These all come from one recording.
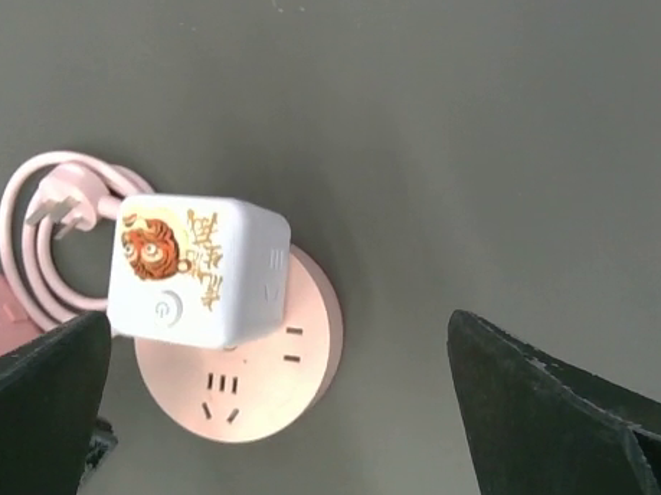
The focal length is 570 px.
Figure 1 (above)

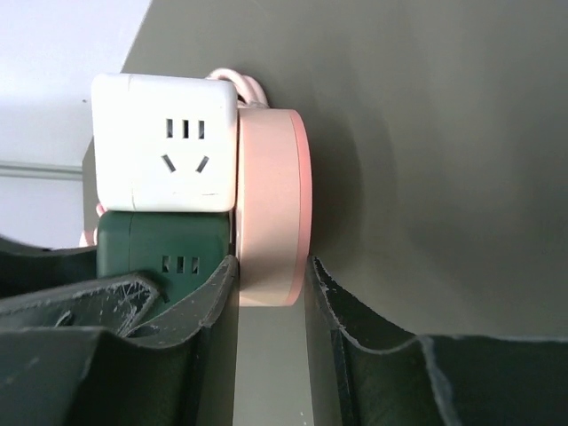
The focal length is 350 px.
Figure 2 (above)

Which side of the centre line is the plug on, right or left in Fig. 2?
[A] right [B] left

B

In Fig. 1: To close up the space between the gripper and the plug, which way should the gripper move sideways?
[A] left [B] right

A

